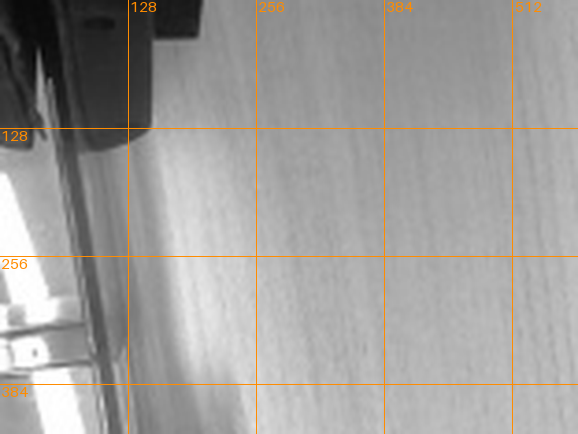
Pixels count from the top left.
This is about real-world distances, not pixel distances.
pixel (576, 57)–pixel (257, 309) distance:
58 mm
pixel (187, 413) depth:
124 mm
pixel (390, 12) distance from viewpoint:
117 mm
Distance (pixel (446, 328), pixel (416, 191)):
21 mm
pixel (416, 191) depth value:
122 mm
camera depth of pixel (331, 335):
125 mm
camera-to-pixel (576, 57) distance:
121 mm
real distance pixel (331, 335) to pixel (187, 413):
25 mm
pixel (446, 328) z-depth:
126 mm
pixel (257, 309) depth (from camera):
123 mm
